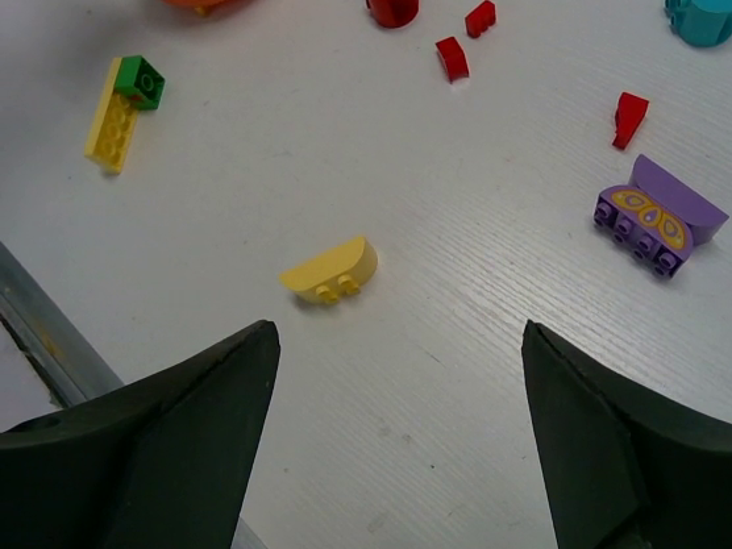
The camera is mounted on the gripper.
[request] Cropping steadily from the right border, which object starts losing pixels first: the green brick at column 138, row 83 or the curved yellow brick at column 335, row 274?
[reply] the curved yellow brick
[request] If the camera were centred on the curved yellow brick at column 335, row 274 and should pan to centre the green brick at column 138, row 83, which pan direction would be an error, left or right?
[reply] right
